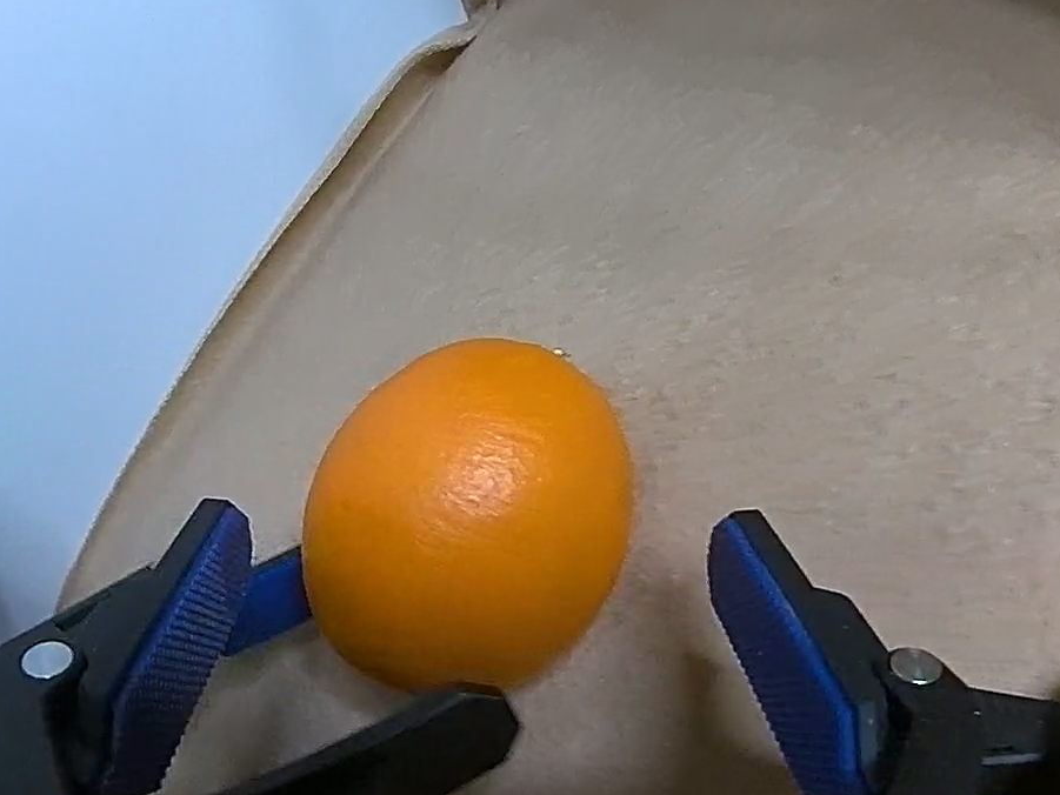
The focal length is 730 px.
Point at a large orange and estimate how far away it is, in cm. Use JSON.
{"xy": [466, 510], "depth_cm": 11.9}
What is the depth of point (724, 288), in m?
0.157
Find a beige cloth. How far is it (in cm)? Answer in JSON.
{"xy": [877, 148], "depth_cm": 14.4}
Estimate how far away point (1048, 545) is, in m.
0.095
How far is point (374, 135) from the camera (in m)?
0.253
